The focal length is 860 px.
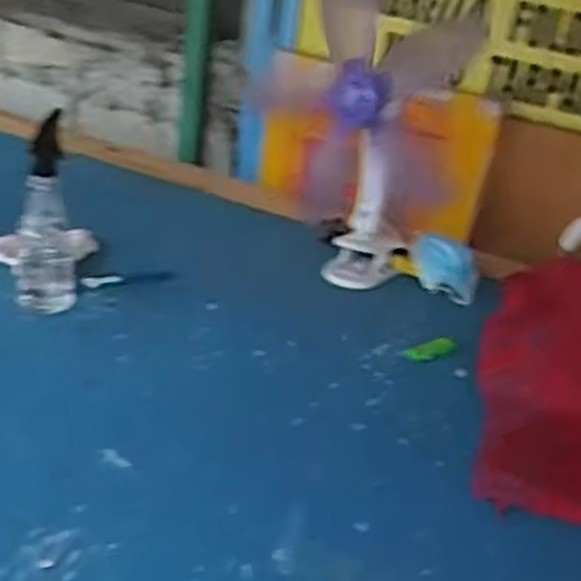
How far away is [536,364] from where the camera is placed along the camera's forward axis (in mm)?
1109

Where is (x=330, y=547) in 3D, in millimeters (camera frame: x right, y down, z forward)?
(38, 243, 801)

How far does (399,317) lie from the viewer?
50.02 inches

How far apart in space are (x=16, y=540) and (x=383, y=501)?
0.355 metres

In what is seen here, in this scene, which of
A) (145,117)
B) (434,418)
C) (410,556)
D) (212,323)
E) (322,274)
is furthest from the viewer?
(145,117)

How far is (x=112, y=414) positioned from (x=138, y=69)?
3.517 feet

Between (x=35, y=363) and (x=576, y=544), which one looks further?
(x=35, y=363)

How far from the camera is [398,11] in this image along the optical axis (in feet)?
4.827

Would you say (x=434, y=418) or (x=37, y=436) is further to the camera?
(x=434, y=418)

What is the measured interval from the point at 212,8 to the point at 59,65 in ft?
1.407

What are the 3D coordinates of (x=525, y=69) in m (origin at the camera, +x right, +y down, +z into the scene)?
(0.378, -0.354, 1.411)

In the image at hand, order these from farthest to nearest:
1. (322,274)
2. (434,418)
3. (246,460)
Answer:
(322,274)
(434,418)
(246,460)

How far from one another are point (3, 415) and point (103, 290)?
31.8cm

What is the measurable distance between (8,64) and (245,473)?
132.2 cm

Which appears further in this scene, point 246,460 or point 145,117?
point 145,117

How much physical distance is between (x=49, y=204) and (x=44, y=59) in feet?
2.898

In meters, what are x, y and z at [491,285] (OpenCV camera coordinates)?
(0.303, -0.007, 1.307)

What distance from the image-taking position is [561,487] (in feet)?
3.030

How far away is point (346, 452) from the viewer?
0.921 m

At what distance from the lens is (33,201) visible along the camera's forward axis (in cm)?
106.3

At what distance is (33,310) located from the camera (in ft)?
3.638

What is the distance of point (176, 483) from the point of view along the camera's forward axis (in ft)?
2.787

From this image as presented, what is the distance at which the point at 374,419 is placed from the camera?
0.978m
